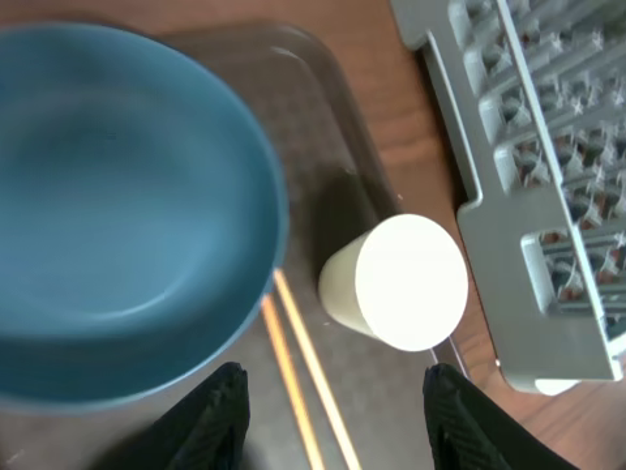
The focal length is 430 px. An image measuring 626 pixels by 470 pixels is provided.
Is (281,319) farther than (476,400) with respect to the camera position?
Yes

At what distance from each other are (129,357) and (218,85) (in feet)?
0.55

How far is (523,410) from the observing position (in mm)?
358

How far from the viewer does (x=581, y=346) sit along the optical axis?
0.28 meters

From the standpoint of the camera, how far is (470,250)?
0.36 meters

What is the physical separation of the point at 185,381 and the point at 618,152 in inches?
19.16

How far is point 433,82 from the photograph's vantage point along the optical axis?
0.37 meters

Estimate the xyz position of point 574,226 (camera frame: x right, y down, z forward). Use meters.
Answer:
(0.176, -0.006, 0.275)

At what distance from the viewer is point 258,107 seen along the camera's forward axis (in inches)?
12.48

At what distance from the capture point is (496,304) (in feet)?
1.12

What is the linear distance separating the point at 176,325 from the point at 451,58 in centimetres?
28.4

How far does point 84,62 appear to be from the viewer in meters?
0.25

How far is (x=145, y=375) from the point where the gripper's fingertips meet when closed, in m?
0.17

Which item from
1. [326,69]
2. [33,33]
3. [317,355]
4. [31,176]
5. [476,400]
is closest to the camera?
[476,400]

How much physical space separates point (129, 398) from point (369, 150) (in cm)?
24.1

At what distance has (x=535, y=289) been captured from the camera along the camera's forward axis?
12.11 inches

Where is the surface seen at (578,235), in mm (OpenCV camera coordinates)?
(179, 0, 275)

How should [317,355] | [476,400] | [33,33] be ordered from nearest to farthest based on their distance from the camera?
[476,400] < [33,33] < [317,355]

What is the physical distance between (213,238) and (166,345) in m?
0.07

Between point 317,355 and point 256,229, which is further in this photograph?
point 317,355

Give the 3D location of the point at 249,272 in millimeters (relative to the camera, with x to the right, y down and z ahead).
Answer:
(-37, 22, 257)

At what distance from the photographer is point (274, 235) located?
0.25 metres

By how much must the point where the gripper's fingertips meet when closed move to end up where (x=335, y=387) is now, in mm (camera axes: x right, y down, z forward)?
(13, 75, 208)

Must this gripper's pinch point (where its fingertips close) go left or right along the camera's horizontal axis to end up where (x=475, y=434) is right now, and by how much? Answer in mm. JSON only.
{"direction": "right", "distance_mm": 21}

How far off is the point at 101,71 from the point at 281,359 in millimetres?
214

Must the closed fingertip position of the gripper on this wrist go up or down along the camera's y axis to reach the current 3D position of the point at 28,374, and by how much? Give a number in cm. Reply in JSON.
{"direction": "down", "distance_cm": 3.6}

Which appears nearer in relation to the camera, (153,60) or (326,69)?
(153,60)
